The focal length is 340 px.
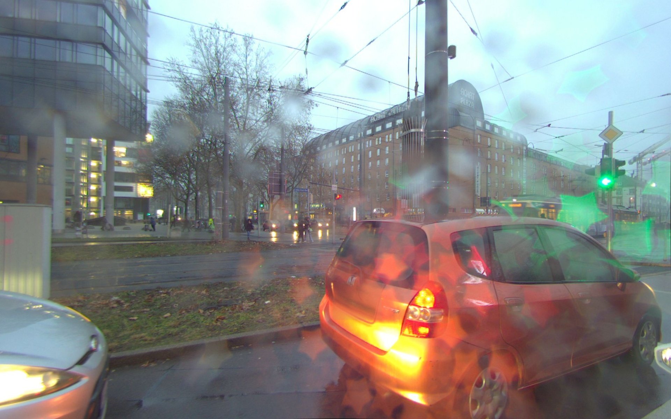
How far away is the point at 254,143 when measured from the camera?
3559 centimetres

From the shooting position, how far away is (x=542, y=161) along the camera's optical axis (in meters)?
11.3

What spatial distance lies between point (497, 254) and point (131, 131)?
138 feet

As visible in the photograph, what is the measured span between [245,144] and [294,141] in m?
6.03

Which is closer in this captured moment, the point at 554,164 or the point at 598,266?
the point at 598,266

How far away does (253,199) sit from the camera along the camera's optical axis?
3742 centimetres

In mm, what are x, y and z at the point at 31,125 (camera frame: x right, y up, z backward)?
(-30656, 8365, -34445)

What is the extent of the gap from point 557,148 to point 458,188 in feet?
192

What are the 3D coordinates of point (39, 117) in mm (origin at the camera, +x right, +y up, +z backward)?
(-27409, 8374, -31583)

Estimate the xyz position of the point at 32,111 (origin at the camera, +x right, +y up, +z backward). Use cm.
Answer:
(-2646, 839, -2981)

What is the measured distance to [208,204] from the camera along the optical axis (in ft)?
156

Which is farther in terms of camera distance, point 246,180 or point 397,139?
point 246,180

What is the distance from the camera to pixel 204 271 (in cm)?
931

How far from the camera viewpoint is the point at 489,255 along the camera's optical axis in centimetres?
320

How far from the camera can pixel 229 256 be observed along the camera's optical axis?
13.2 meters

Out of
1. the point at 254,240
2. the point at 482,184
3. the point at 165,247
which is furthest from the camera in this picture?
the point at 482,184

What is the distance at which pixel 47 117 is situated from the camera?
1238 inches

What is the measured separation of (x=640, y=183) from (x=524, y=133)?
3386mm

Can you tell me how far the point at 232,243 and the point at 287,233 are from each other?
20.6m

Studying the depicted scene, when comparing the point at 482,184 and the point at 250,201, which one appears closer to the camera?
the point at 250,201

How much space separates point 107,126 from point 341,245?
40.0 meters

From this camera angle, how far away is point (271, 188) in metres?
38.7

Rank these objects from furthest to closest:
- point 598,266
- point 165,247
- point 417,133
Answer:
point 165,247, point 417,133, point 598,266
